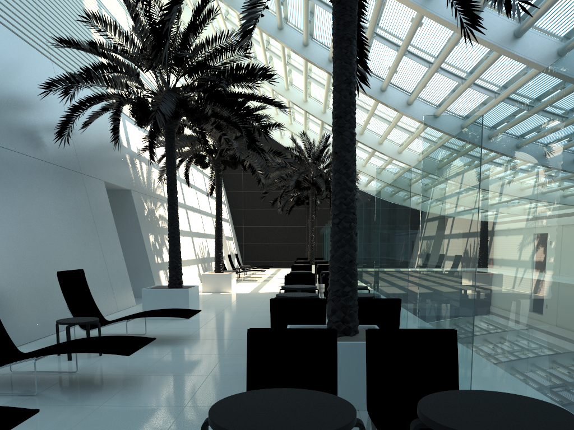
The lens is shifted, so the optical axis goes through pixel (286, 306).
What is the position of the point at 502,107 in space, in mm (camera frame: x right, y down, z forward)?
(1674, -1544, 3795)

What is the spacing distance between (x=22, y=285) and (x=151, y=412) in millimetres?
4822

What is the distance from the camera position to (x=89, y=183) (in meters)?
11.5

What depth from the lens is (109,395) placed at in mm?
5055

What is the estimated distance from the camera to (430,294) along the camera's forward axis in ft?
14.5

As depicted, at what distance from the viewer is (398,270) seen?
23.7 ft

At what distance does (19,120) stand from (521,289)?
9254 mm

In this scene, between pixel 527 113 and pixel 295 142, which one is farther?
pixel 295 142

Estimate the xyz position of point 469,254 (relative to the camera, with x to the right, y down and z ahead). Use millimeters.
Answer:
(1626, -458, 4356)

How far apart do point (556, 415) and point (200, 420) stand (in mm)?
2953

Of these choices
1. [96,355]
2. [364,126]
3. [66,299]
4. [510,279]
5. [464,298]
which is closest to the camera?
[510,279]

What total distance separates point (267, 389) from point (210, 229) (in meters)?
23.9

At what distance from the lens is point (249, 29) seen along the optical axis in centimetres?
669

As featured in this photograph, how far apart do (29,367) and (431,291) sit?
198 inches

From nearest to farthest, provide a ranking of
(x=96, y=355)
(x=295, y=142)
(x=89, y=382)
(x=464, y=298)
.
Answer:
(x=464, y=298) → (x=89, y=382) → (x=96, y=355) → (x=295, y=142)

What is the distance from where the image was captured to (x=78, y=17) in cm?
1320

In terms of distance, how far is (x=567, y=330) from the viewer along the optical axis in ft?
9.36

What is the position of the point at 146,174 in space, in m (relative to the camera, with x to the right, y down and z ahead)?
(-4.69, -4.38, 16.33)

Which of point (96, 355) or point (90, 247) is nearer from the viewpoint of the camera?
point (96, 355)

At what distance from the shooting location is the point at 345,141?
4764 mm

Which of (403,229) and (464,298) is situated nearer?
(464,298)

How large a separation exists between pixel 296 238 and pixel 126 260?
70.2 feet

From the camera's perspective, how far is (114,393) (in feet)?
16.8
